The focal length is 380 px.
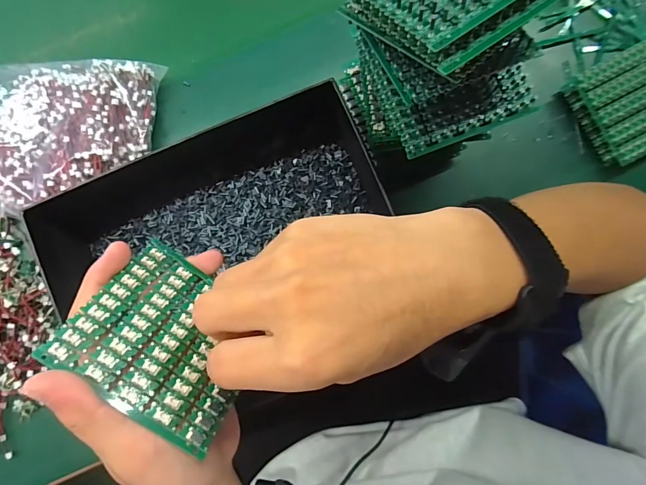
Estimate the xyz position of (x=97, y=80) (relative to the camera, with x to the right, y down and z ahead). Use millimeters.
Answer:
(-188, -135, 315)

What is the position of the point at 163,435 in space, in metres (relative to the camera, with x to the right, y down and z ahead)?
(-0.073, 0.089, 0.173)

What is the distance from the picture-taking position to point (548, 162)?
14.16 inches

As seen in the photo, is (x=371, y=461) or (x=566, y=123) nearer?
(x=566, y=123)

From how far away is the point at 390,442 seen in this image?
1.428 ft

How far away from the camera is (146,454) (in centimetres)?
16.8

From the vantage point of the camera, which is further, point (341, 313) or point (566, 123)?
point (566, 123)

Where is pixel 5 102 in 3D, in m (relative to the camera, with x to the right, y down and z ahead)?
(-0.245, -0.108, 0.291)

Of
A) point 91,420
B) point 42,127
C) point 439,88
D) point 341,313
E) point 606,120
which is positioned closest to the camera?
point 341,313

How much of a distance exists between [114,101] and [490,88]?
29.5 cm

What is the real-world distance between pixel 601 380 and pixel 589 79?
0.25 m

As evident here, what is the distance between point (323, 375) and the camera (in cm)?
13.5

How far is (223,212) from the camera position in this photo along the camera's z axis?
293 millimetres

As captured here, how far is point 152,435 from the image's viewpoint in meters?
0.17

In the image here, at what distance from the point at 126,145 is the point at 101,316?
19.2 cm

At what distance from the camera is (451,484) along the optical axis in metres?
0.35

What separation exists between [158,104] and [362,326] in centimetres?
31.7

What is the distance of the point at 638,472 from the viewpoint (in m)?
0.21

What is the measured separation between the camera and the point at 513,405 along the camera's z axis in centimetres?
49.0

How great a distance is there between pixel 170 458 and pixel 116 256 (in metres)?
0.10

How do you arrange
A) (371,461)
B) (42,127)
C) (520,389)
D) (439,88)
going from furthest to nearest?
(520,389), (371,461), (42,127), (439,88)

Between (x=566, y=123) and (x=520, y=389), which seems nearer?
(x=566, y=123)

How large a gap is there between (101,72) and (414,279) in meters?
0.32
